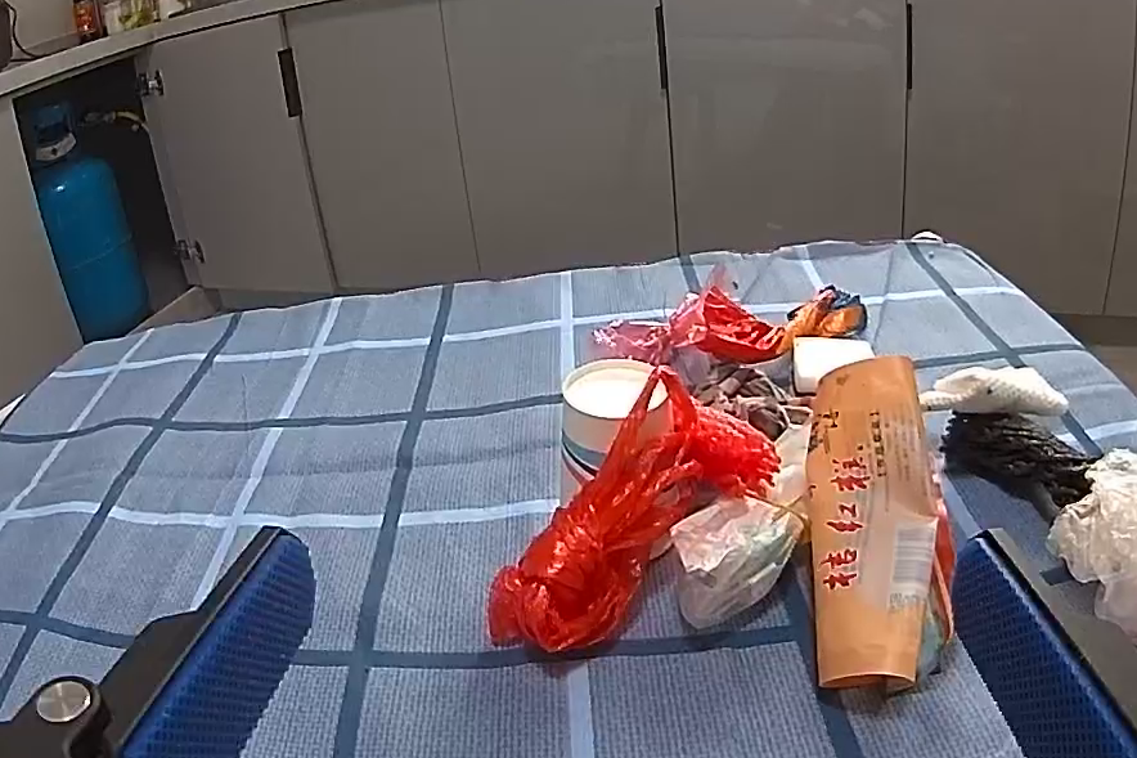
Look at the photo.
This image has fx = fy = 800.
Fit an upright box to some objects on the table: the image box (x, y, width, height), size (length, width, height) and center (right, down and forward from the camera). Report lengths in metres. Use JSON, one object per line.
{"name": "red plastic bag", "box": [487, 369, 290, 285], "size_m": [0.143, 0.052, 0.072], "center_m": [0.028, 0.071, 0.363]}
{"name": "brown paper bag", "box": [806, 356, 142, 333], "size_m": [0.133, 0.057, 0.085], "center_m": [0.134, 0.071, 0.327]}

